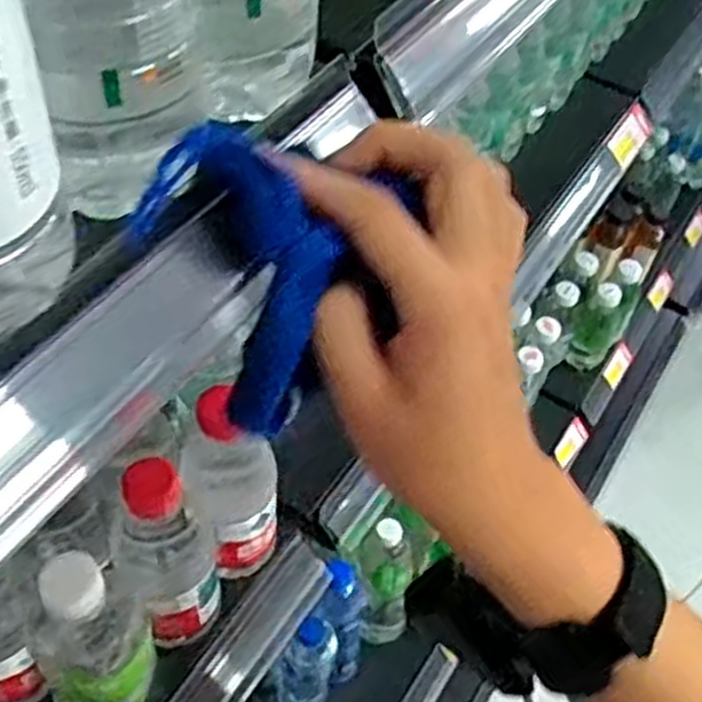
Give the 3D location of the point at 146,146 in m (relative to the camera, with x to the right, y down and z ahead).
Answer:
(-0.064, -0.064, 0.280)

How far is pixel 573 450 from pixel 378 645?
0.485m

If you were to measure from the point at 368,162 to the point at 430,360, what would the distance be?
0.080 metres

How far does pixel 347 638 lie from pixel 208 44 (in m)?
0.933

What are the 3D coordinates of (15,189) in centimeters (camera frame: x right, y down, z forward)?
(-8.6, -4.1, 22.8)

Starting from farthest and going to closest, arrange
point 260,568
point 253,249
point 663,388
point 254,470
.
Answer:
1. point 663,388
2. point 260,568
3. point 254,470
4. point 253,249

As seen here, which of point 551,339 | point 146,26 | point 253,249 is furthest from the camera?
point 551,339

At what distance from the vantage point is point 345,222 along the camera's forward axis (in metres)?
0.312

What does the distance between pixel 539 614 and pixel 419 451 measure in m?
0.083

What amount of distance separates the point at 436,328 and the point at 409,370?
0.060 ft

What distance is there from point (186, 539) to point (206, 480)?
4.3 centimetres

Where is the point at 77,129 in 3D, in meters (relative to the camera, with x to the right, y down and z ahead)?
(-0.081, -0.065, 0.265)

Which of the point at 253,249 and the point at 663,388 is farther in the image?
the point at 663,388

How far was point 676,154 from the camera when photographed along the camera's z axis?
66.41 inches

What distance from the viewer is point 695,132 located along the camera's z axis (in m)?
1.701

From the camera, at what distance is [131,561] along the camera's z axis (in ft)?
1.749

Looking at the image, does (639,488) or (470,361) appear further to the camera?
(639,488)

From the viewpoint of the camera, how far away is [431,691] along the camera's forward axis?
1108mm

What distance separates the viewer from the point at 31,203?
0.780ft

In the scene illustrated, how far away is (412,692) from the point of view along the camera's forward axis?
1.102 m

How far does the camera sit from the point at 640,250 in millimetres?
1517

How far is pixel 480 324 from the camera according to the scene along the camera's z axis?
1.011 feet

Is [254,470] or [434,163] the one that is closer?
[434,163]
